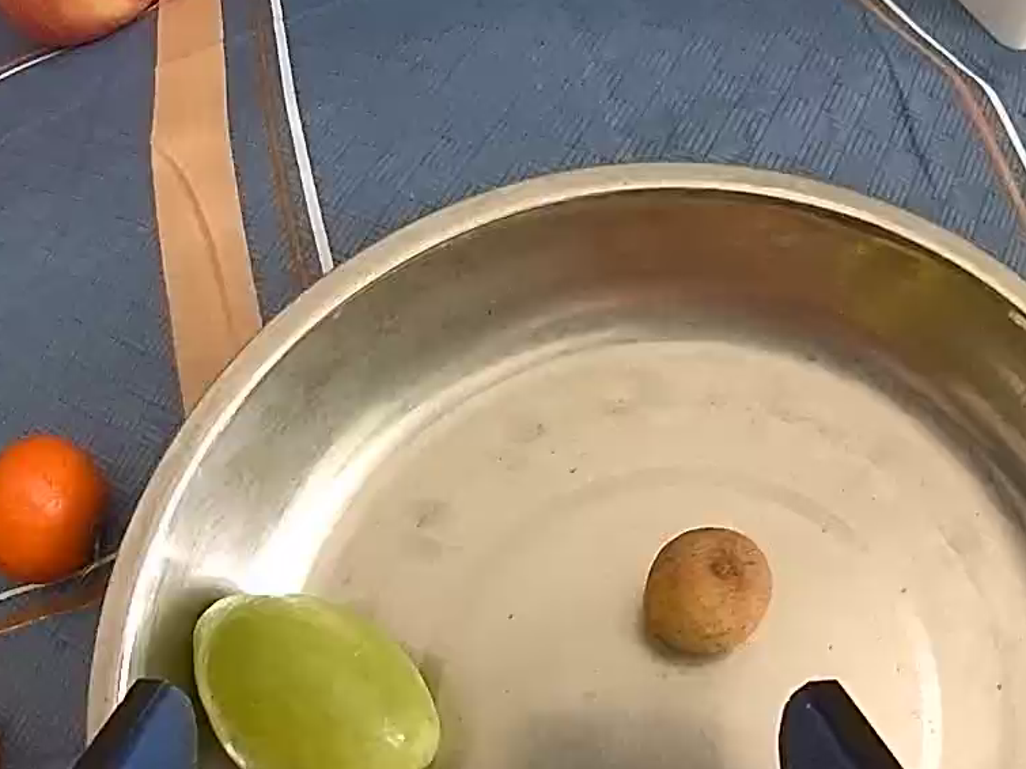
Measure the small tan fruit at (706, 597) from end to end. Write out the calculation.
True size ≈ 2.6 cm
Opposite edges: (701, 661), (713, 527)
Size in the image = sqrt((713 - 701)^2 + (661 - 527)^2) = 135 px
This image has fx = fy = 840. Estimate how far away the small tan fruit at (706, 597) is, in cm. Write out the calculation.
Depth = focal length * true size / size in the image = 840 * 2.6 / 135 = 16.2 cm
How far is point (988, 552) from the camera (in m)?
0.162
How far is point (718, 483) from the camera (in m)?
0.180
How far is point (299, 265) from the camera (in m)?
0.210
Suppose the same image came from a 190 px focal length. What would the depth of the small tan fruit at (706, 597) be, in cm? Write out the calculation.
Depth = focal length * true size / size in the image = 190 * 2.6 / 135 = 3.7 cm
